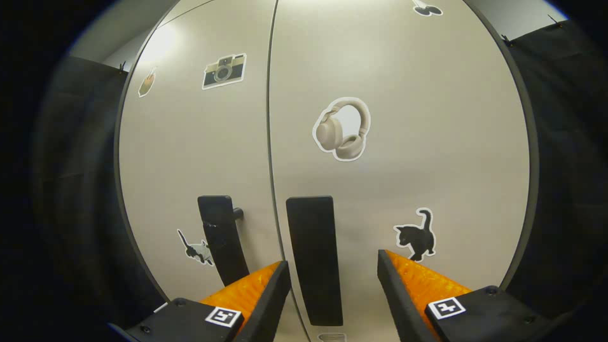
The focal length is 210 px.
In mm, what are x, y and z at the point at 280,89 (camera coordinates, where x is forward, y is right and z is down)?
(155, -21, -75)

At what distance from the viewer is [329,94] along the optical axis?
148mm

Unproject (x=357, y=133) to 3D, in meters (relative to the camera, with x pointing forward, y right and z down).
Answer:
(0.145, 0.039, -0.032)

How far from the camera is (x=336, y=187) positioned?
0.151 meters

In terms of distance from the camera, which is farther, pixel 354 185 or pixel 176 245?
pixel 176 245

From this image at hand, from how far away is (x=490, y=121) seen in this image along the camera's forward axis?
0.401 feet

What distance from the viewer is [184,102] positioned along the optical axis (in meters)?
0.178

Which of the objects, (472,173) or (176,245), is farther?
(176,245)

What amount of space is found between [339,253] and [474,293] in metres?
0.115

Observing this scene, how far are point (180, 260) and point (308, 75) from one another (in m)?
0.273

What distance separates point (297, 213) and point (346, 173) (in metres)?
0.052

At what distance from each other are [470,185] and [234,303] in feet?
0.654

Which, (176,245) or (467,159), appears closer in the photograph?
(467,159)

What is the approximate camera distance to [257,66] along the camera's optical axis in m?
0.159

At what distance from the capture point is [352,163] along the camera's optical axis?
0.486 ft

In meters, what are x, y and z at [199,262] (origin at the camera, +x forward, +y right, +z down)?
(0.190, -0.124, 0.116)

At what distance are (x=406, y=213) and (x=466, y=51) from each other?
19.6 centimetres

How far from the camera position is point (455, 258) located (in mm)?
138

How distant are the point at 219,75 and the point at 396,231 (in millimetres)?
228

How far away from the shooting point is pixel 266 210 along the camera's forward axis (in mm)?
163

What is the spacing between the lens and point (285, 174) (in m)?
0.158
